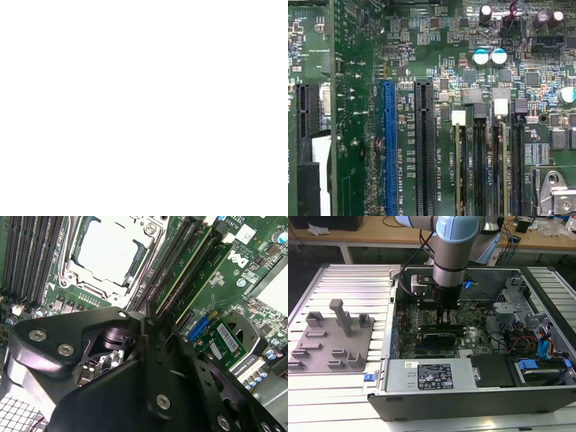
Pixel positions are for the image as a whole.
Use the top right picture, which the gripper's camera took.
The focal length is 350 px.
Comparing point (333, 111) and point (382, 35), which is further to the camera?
point (382, 35)

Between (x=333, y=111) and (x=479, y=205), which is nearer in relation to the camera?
(x=333, y=111)

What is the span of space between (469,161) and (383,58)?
7.1 cm

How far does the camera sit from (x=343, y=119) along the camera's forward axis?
0.421ft

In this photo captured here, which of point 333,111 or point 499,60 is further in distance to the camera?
point 499,60

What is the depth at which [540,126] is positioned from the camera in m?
0.182

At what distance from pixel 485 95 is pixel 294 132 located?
0.104 meters

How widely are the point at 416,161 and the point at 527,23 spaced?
0.093m

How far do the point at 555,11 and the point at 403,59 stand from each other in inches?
3.26

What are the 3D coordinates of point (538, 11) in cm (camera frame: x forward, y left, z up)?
(17.2, -5.4, 4.9)

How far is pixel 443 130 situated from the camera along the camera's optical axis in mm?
188

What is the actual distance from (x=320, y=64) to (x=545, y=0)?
12.5 centimetres

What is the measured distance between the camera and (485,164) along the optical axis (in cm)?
18.4

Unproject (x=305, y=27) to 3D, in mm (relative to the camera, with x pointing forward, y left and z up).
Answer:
(198, 67, 44)

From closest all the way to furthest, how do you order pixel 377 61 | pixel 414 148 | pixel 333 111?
1. pixel 333 111
2. pixel 377 61
3. pixel 414 148

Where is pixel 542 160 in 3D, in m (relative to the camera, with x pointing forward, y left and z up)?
(0.181, -0.059, -0.028)

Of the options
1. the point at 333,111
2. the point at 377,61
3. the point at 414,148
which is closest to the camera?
the point at 333,111

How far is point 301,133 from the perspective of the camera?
19.1 cm

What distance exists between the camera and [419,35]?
0.190 meters

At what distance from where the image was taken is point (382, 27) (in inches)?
7.23

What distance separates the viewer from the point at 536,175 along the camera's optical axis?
0.592 ft

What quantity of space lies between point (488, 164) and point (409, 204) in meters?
0.047

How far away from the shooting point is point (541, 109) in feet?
0.597
